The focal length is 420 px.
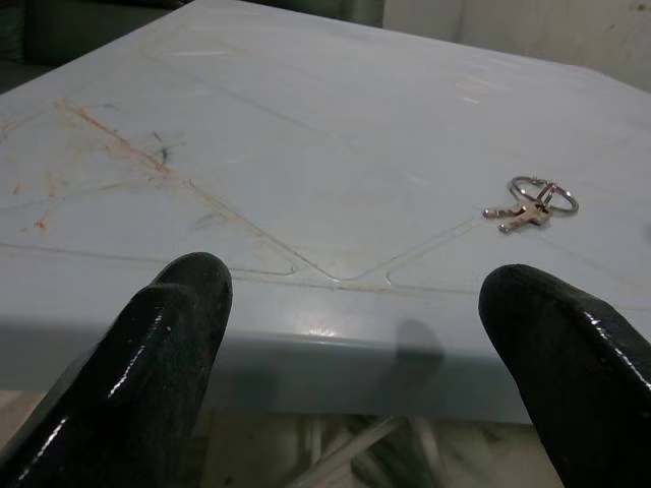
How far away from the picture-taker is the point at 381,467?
798mm

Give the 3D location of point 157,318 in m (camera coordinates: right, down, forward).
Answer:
(-0.029, 0.012, 0.067)

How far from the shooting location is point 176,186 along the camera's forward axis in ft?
0.665

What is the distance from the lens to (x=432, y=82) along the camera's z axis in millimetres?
464

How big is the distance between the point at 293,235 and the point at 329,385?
0.069 m

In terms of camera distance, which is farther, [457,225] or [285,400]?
[457,225]

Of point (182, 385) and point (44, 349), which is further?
point (44, 349)

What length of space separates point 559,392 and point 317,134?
0.785 ft

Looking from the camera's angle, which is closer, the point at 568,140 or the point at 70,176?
the point at 70,176

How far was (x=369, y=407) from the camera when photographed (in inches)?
6.11

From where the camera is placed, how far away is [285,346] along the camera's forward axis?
13.9 centimetres

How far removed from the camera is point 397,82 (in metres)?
0.438

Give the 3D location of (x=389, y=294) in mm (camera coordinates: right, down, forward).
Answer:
(24, 20, 164)

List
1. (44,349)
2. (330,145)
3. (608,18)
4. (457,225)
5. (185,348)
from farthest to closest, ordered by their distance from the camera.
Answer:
(608,18) > (330,145) > (457,225) > (44,349) > (185,348)

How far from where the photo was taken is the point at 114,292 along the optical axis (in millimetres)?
142

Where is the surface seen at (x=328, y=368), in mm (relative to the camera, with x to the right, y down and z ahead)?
(-1, 44, 144)

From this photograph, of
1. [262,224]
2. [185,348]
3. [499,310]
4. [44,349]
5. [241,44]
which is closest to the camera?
[185,348]

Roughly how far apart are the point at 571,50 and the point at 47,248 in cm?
117.2

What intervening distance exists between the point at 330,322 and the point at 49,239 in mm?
114

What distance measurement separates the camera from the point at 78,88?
0.283m

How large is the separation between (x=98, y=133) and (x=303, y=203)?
131mm

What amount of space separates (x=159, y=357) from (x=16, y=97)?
281 millimetres

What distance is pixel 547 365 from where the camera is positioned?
76 millimetres
